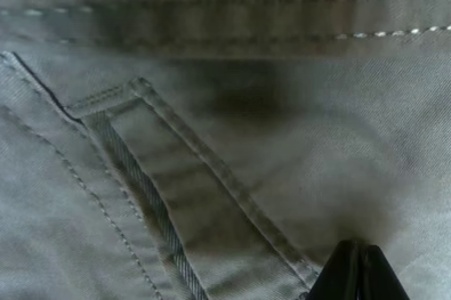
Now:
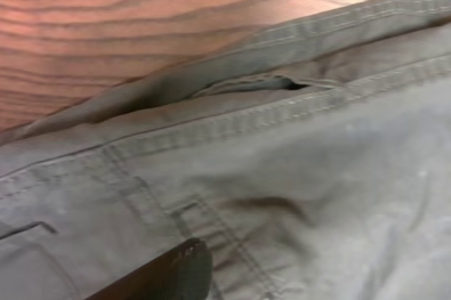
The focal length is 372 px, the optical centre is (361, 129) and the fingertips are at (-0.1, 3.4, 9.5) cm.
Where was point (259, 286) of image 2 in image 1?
[288, 283]
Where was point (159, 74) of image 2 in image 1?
out of view
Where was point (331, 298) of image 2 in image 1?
out of view
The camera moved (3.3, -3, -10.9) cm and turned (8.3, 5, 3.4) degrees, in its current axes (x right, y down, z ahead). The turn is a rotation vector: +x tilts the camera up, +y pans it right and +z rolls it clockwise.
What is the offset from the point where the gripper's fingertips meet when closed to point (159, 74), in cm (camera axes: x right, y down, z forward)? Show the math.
Match in image 1: out of view, so can't triangulate
Depth by eye ≈ 20.1 cm
Right of the camera = (x - centre x) × depth / focal length = (159 - 361) × 20.1 / 372 = -10.9 cm
Down from the camera = (y - centre y) × depth / focal length = (74 - 129) × 20.1 / 372 = -3.0 cm
Offset = (right, down, depth) - fingertips = (-10.9, -3.0, 20.1) - (-0.1, 3.4, 9.5) = (-10.8, -6.4, 10.6) cm
Between the fingers? no
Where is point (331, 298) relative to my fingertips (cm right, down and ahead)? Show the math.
Match in image 1: out of view, so can't triangulate
Depth by eye ≈ 22.8 cm
Right of the camera = (x - centre x) × depth / focal length = (331 - 361) × 22.8 / 372 = -1.8 cm
Down from the camera = (y - centre y) × depth / focal length = (298 - 129) × 22.8 / 372 = 10.4 cm
Offset = (right, down, depth) - fingertips = (-1.8, 10.4, 22.8) - (-0.1, 3.4, 9.5) = (-1.7, 7.0, 13.3) cm
Between the fingers? no
